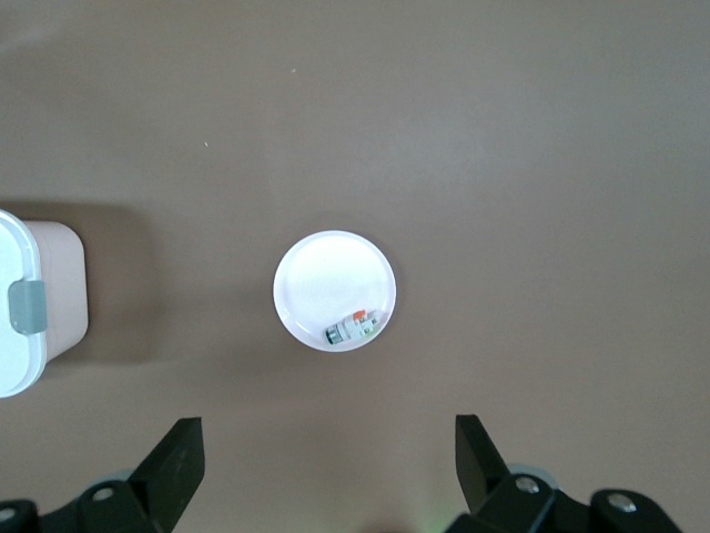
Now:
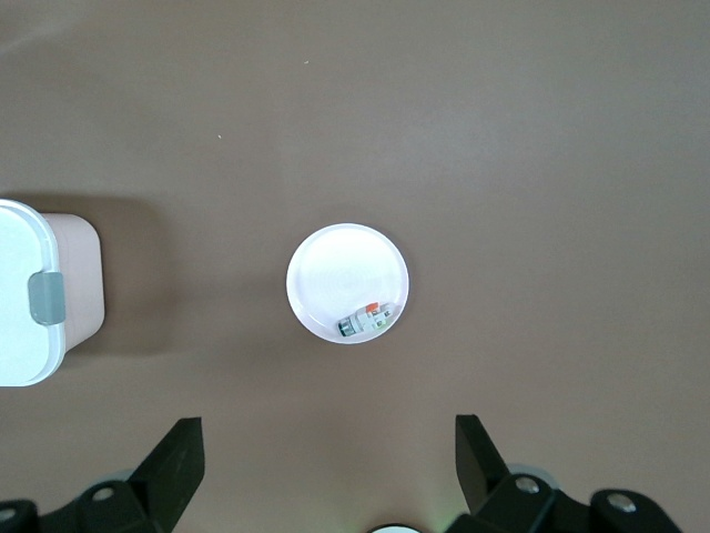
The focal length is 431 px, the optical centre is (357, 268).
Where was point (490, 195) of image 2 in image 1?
[476, 203]
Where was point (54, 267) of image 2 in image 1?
[36, 275]
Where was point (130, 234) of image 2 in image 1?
[115, 242]
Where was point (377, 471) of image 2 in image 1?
[366, 480]
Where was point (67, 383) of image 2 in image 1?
[48, 394]
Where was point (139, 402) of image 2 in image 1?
[123, 413]
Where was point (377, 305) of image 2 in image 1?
[365, 313]
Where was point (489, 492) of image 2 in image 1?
on the gripper
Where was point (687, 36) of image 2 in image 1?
[664, 48]
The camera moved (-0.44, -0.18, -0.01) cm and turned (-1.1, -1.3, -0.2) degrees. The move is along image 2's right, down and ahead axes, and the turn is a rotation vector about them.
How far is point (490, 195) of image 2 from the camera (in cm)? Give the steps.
Match in image 1: (476, 203)
Lens distortion: small
With the camera's turn undone = (476, 203) rotated by (1.1, 1.3, 0.2) degrees = (487, 194)
Shift in x = 487 − 490 = -3 px, too small to triangulate
Estimated depth ≈ 63.9 cm
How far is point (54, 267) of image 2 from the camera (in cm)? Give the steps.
Match in image 1: (36, 275)
Lens distortion: small
With the camera's turn undone = (36, 275) rotated by (1.1, 1.3, 0.2) degrees = (51, 266)
Shift in x = 51 − 54 = -3 px, too small to triangulate
Estimated depth ≈ 52.5 cm
